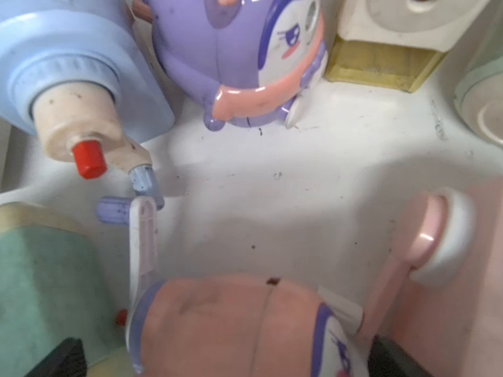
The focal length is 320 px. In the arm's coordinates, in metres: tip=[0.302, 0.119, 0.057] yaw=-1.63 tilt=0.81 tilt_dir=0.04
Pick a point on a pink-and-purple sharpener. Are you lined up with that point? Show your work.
Pink-and-purple sharpener: at (218, 335)
Going straight down, the gripper lands at: (229, 355)
Gap right in the picture ≈ -0.002 m
Gap up in the picture ≈ 0.006 m
Picture right, in the arm's axes = (cos(yaw), sin(yaw)) = (cos(-1.63), sin(-1.63)) = (-0.059, -0.998)
Picture up, in the arm's axes = (-sin(yaw), cos(yaw)) = (0.998, -0.059)
Move = gap right × picture right + gap up × picture up = -0.002 × (-0.059, -0.998) + 0.006 × (0.998, -0.059) = (0.006, 0.002) m
New position = tip + move = (0.302, 0.119) + (0.006, 0.002) = (0.308, 0.121) m
Length of the move = √(0.006² + 0.002²) = 0.006 m
Lined up (within 0.02 m)? 0.006 < 0.02, so yes
